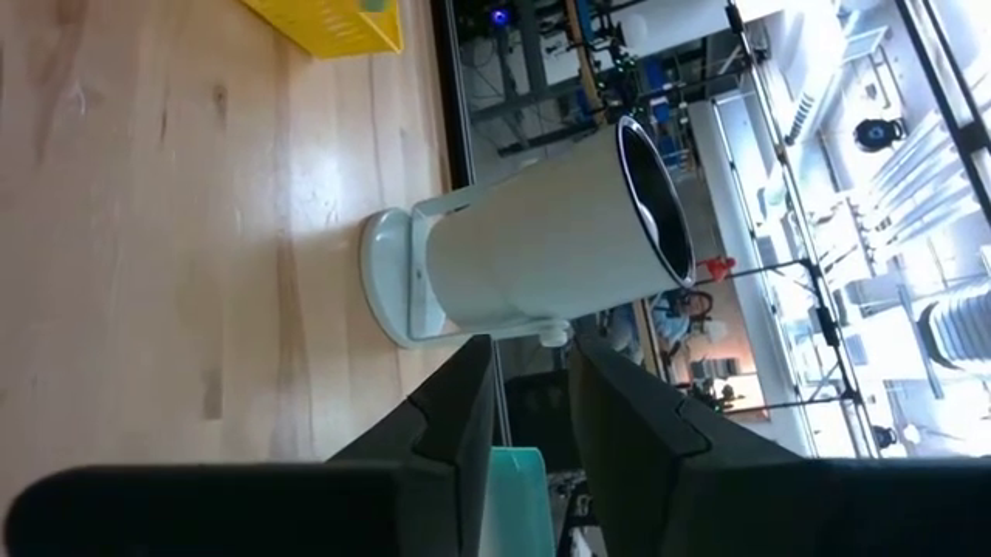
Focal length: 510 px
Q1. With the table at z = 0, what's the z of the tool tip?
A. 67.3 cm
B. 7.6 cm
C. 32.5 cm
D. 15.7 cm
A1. D

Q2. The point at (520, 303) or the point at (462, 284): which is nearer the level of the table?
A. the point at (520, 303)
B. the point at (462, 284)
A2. B

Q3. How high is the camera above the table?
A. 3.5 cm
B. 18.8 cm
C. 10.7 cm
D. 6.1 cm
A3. B

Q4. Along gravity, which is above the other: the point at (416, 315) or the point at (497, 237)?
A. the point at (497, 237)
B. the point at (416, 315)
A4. A

